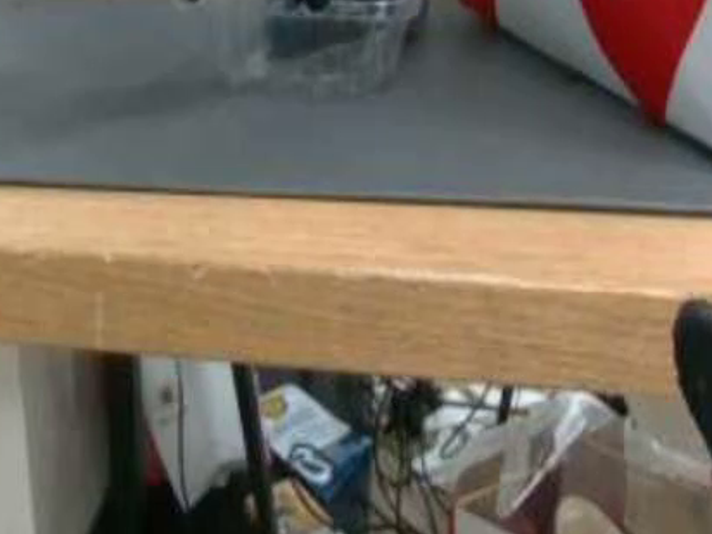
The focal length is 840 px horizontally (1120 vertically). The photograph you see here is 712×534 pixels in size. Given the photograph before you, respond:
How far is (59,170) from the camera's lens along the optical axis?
26.5 cm

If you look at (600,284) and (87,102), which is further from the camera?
(87,102)

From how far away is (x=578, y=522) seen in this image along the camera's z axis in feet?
3.420

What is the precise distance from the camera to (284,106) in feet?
1.111

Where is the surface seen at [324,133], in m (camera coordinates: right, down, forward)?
(-0.013, -0.037, 0.309)

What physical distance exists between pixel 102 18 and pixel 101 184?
11.34 inches

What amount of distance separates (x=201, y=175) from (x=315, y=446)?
1.201 m

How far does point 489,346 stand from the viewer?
218 mm

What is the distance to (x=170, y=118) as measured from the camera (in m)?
0.320

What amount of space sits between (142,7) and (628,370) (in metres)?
0.430

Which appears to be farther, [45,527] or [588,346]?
[45,527]

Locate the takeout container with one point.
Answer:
(330, 12)

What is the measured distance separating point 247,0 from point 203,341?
16.4cm

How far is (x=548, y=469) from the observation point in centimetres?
107.3

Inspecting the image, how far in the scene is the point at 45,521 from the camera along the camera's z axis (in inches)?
43.08

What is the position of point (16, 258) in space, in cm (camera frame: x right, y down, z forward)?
(-9.1, -0.2, 21.6)

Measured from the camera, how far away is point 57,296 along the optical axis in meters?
0.217

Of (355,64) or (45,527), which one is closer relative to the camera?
(355,64)
